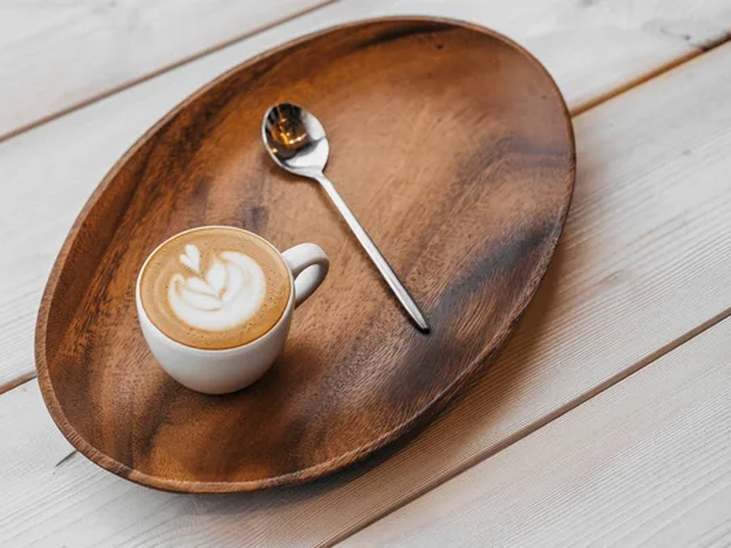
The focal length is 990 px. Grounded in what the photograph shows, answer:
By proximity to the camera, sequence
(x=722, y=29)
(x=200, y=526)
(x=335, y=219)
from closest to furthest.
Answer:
(x=200, y=526) < (x=335, y=219) < (x=722, y=29)

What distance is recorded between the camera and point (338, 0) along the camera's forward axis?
101 centimetres

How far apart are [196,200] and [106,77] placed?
0.23 meters

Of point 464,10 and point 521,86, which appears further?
point 464,10

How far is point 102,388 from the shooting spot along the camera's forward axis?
2.14 ft

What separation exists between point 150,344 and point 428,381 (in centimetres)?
19

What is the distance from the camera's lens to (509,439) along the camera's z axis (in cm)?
68

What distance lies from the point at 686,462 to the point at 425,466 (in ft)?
0.57

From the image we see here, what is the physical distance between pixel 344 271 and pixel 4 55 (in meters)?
0.45

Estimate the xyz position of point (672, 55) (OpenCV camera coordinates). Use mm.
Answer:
(293, -209, 952)

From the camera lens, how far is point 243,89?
2.77 ft

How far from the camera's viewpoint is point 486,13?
1.00m

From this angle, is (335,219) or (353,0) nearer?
(335,219)

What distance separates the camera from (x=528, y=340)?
29.0 inches

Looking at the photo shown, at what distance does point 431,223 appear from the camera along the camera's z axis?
0.78m

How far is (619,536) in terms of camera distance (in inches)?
25.1

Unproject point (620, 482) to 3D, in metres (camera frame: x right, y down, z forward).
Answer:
(0.17, 0.14, 0.66)

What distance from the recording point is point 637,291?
2.53 ft

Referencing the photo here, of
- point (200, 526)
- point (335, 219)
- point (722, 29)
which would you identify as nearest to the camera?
point (200, 526)

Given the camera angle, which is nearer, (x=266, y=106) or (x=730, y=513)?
(x=730, y=513)

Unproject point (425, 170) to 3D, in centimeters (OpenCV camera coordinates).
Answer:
(5, -8, 81)

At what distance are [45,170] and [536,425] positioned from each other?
467mm

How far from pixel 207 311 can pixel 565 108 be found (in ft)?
1.20
